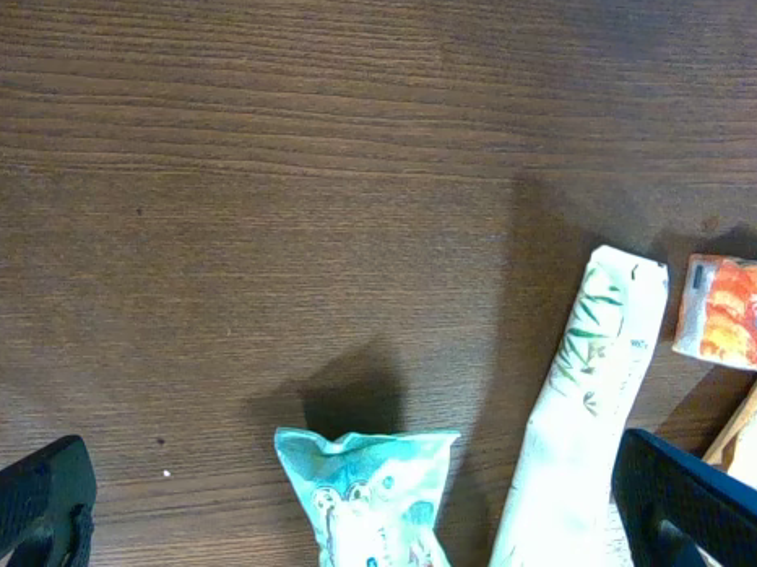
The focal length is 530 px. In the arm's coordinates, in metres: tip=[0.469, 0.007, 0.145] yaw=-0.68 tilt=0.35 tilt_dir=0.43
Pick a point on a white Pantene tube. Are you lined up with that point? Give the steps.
White Pantene tube: at (556, 504)
Going straight down, the gripper lands at: (301, 300)
Error right in the image ~ 0.119 m
Error up in the image ~ -0.096 m
Image right, in the arm's axes = (cos(yaw), sin(yaw)) = (cos(-0.68), sin(-0.68)) = (0.778, -0.629)
Image up, in the arm's axes = (-sin(yaw), cos(yaw)) = (0.629, 0.778)
Move = error right * image right + error up * image up = 0.119 * (0.778, -0.629) + (-0.096) * (0.629, 0.778) = (0.032, -0.150) m
New position = tip + move = (0.469, 0.007) + (0.032, -0.150) = (0.501, -0.143) m
Distance to move = sqrt(0.032**2 + (-0.150)**2) = 0.153 m
Lined up (within 0.02 m)? 0.153 >= 0.02, so no
